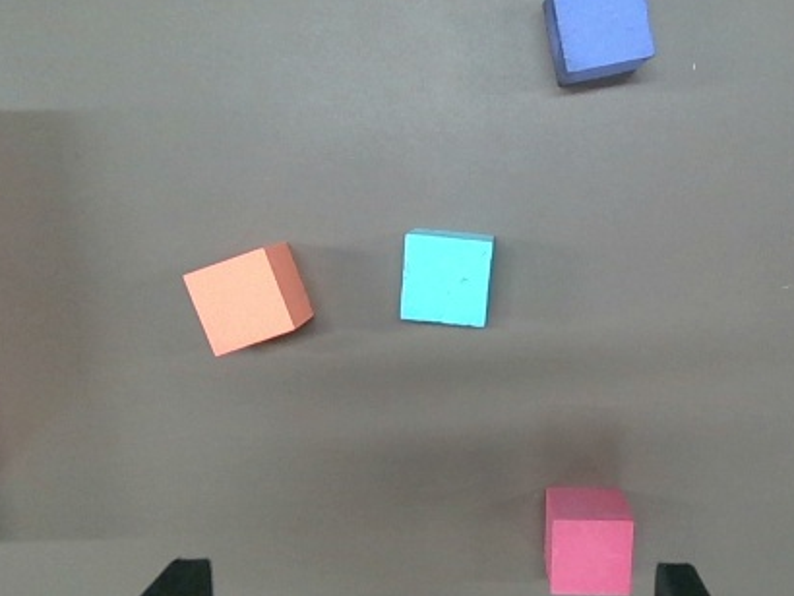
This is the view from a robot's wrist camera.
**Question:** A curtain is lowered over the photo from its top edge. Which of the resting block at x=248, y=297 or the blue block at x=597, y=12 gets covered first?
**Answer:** the blue block

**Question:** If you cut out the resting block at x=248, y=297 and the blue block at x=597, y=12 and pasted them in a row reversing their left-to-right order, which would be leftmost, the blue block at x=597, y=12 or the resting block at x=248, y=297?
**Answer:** the blue block

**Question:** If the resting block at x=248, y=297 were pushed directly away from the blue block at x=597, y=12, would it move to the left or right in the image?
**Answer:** left

